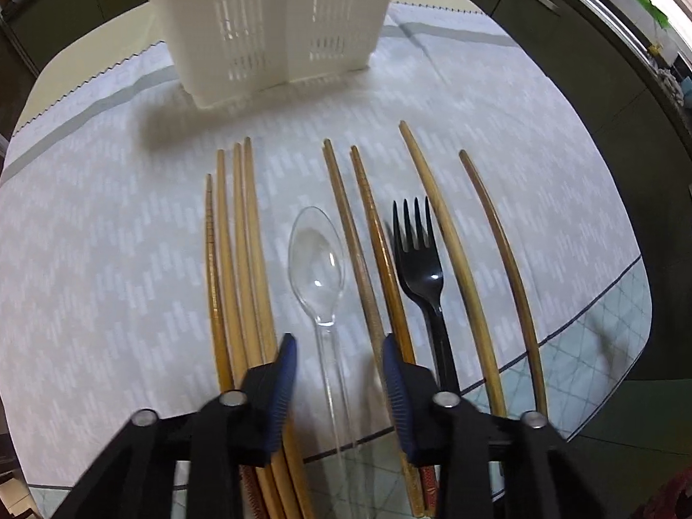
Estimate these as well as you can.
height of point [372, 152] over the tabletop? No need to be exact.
Approximately 0 mm

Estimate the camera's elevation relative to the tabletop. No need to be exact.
Approximately 150 mm

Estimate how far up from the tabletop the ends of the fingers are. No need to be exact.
Approximately 16 mm

